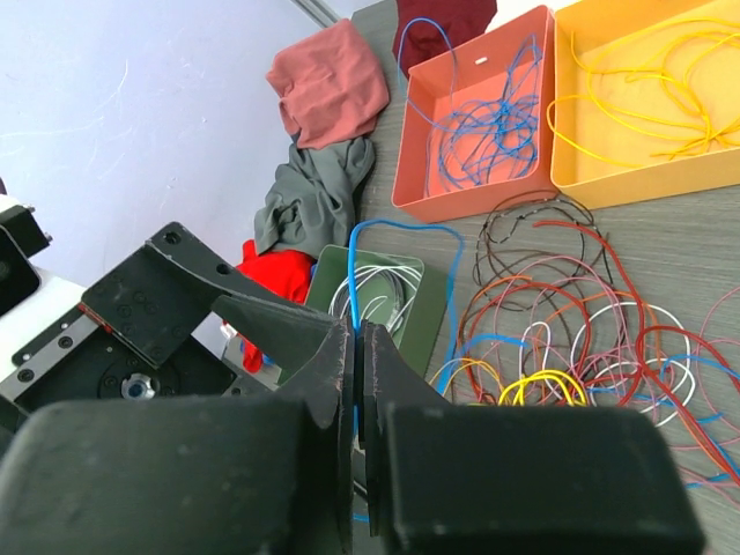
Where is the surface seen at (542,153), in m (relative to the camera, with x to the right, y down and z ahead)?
(0.162, -0.117, 0.427)

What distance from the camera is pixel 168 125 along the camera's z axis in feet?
2.459

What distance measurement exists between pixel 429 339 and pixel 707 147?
0.308 m

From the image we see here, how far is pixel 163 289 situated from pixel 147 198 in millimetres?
598

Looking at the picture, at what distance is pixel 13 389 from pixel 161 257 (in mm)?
82

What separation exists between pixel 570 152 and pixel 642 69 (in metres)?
0.105

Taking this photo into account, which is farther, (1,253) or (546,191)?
(546,191)

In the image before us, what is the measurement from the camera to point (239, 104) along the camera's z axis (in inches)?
32.41

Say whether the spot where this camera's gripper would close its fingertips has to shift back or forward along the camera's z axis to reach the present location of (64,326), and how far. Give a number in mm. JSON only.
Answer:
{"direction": "forward", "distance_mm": 64}

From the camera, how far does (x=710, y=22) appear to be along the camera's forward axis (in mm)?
409

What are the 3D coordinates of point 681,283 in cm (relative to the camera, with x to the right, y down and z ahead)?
(25.1, 0.5, 36.4)

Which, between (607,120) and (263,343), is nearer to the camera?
(263,343)

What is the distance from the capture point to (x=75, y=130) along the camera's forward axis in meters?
0.668

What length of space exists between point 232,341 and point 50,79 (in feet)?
1.573

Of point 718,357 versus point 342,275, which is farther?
point 342,275

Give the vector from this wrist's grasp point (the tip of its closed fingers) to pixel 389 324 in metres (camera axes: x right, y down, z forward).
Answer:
(0.024, 0.039, 0.400)

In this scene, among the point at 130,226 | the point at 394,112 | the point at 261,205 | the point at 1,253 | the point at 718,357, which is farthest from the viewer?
the point at 261,205

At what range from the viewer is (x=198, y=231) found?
2.681 ft

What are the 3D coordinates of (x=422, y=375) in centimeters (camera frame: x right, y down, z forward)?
(5.6, 10.9, 50.2)

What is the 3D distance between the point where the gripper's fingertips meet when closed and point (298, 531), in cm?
10.5

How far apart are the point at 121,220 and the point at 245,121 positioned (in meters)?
0.281

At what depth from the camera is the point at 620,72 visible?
1.487ft

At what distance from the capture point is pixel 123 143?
28.00 inches

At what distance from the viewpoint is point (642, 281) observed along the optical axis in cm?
38.4

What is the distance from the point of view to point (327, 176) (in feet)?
2.126

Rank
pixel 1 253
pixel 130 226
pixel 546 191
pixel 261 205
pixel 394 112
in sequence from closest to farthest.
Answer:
1. pixel 1 253
2. pixel 546 191
3. pixel 394 112
4. pixel 130 226
5. pixel 261 205

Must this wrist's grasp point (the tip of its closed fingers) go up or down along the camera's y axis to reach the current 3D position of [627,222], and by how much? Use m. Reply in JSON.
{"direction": "up", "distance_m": 0.067}
